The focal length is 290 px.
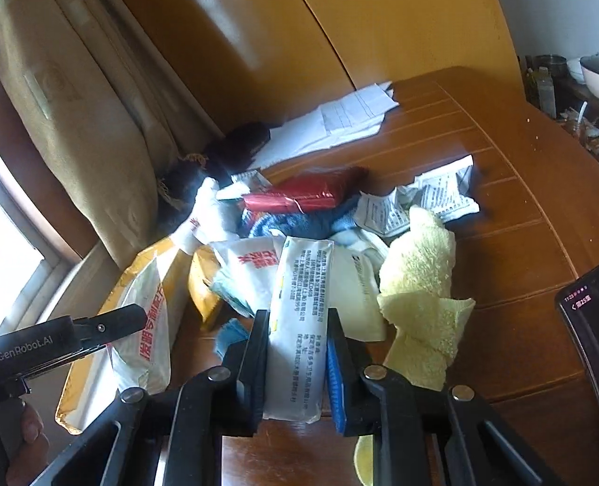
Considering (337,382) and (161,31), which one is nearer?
(337,382)

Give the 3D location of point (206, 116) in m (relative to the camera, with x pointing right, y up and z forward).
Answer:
(-0.263, 0.361, 0.737)

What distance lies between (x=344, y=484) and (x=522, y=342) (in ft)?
0.44

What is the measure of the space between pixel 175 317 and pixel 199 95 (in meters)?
0.66

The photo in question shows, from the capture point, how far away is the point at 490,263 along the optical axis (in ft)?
0.59

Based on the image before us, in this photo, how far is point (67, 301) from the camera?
1.301ft

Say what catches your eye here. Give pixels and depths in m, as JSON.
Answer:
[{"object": "yellow cloth", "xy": [420, 283], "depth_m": 0.152}, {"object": "white tissue pack", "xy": [298, 334], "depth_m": 0.100}]

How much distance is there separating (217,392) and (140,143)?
0.62 m

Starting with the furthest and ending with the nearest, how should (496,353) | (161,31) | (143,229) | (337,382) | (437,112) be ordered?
1. (161,31)
2. (143,229)
3. (437,112)
4. (496,353)
5. (337,382)

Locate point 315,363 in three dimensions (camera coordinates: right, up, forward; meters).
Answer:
(0.006, -0.042, 0.094)

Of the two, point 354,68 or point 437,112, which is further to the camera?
point 354,68

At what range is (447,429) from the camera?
57 mm

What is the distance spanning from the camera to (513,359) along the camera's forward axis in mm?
126

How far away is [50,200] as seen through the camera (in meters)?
0.41

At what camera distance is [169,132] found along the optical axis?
2.058 feet

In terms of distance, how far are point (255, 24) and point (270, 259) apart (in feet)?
2.12

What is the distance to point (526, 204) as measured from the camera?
0.628 ft

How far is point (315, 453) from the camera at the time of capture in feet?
0.47
